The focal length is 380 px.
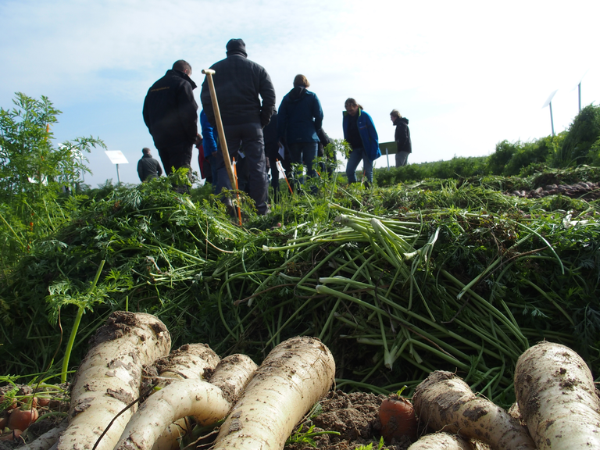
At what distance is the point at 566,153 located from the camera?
8414 millimetres

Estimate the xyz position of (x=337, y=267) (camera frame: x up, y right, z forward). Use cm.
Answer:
(-29, 25, 257)

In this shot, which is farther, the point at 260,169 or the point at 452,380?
the point at 260,169

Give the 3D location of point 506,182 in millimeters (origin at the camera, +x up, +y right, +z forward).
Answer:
(683, 3317, 6152)

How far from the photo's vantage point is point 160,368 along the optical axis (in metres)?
1.72

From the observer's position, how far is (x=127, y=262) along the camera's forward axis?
291 cm

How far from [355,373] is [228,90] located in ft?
15.2

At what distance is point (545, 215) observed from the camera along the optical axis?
9.96 feet

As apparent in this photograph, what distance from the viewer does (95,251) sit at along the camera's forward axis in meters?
2.95

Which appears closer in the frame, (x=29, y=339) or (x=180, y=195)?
(x=29, y=339)

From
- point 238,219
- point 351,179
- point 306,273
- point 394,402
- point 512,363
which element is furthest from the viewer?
point 351,179

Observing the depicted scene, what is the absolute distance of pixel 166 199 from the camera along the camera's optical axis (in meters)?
3.47

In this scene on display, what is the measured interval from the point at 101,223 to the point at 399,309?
2490mm

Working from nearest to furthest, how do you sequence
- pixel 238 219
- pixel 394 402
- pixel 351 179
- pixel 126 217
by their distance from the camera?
1. pixel 394 402
2. pixel 126 217
3. pixel 238 219
4. pixel 351 179

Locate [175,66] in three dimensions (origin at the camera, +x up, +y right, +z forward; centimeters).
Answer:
(253, -200, 614)

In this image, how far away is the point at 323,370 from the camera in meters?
1.66

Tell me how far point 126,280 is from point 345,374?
5.06 feet

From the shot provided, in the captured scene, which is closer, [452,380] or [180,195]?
[452,380]

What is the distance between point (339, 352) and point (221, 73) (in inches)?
187

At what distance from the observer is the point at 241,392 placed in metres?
1.62

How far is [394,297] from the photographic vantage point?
89.8 inches

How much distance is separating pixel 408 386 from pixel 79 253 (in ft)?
8.29

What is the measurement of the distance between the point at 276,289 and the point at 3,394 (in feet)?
4.84
